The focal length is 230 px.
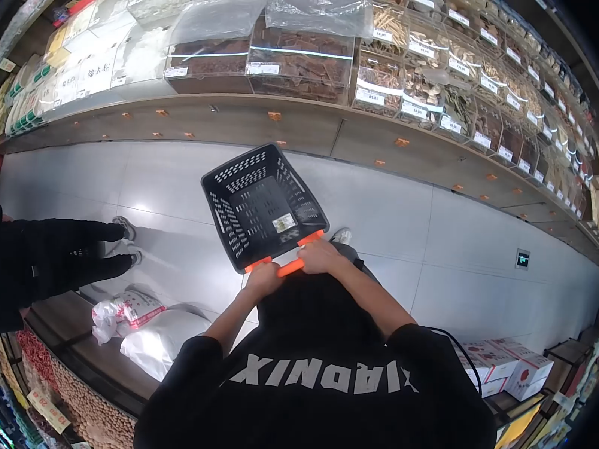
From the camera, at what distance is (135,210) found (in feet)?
5.169

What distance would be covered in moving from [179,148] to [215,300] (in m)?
1.211

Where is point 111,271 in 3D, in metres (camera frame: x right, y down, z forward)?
(-1.518, 0.383, 1.393)

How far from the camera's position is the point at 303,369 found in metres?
0.245

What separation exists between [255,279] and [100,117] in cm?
145.7

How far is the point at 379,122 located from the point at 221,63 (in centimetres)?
62.7

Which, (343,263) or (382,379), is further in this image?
(343,263)

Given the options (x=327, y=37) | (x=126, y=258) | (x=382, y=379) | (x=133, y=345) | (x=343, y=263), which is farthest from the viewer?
(x=126, y=258)

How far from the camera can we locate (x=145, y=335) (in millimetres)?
1000

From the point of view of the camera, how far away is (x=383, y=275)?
149.9 cm

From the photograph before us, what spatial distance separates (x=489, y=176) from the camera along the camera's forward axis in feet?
3.049

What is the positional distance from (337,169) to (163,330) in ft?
4.826

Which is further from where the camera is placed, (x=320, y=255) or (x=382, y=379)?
(x=320, y=255)

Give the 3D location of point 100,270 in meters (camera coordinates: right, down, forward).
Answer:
(-1.723, 0.398, 1.433)

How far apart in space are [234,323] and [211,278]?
1216 millimetres

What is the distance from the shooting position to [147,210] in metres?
1.615

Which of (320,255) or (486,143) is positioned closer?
(320,255)

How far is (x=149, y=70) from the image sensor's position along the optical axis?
2.306ft

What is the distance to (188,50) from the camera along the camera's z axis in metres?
0.644

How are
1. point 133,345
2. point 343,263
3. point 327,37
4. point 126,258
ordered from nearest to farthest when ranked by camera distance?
point 343,263 → point 327,37 → point 133,345 → point 126,258

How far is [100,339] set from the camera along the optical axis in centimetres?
92.8

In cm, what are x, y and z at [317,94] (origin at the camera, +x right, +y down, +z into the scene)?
(6.9, -46.0, 72.5)

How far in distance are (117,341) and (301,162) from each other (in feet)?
5.849
